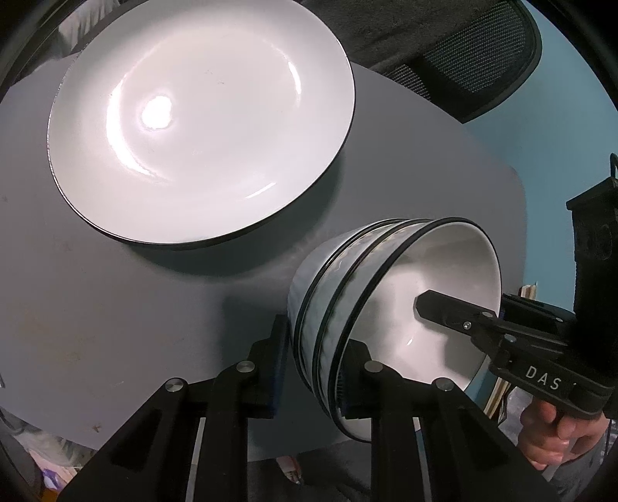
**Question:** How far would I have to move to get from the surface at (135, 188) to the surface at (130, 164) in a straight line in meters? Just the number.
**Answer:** 0.024

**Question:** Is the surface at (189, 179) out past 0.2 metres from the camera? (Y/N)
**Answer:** N

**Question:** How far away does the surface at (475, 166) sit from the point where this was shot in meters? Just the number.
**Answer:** 0.245

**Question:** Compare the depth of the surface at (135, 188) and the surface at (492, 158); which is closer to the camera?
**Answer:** surface at (135, 188)

